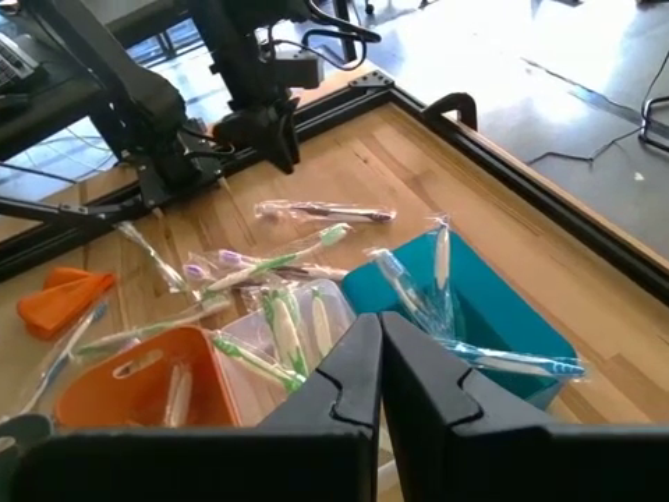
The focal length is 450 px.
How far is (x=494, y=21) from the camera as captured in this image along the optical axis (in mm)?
2705

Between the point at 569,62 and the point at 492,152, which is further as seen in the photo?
the point at 569,62

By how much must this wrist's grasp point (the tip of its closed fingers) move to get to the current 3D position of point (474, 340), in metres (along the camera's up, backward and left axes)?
(-0.067, -0.318, -0.121)

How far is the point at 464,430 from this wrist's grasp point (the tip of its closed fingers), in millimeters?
53

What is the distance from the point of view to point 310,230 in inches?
22.93

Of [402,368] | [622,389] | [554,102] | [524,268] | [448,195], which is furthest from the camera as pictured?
[554,102]

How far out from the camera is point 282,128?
518mm

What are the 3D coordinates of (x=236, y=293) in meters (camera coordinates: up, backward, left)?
(-0.050, -0.534, 0.115)

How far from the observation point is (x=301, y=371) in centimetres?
37.7

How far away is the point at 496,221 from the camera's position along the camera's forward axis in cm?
52.3

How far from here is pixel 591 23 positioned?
244.0 cm

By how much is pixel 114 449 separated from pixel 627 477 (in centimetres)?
3.9

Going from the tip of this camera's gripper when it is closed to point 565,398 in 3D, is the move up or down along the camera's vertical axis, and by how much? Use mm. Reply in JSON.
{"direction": "down", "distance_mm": 105}

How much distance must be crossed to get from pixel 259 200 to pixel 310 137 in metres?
0.154

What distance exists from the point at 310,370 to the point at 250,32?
332 millimetres

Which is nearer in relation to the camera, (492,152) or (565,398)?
(565,398)

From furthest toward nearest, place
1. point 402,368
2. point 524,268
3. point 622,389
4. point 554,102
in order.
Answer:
1. point 554,102
2. point 524,268
3. point 622,389
4. point 402,368

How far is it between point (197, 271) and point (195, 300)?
45 millimetres

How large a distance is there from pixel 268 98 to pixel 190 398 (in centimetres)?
31.6

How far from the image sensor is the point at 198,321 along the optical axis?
52.0 centimetres

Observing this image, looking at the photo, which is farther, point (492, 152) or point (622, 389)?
point (492, 152)

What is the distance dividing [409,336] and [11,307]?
0.691 m

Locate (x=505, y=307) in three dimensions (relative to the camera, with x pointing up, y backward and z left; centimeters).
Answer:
(-5.0, -39.9, -15.2)

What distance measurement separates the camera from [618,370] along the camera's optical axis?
14.88 inches

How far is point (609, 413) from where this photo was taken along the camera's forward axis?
0.357 metres

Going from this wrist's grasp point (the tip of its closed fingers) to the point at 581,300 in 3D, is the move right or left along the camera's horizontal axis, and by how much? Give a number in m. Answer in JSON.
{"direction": "right", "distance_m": 0.226}

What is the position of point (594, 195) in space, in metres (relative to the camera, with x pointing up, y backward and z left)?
(0.200, -1.615, -0.945)
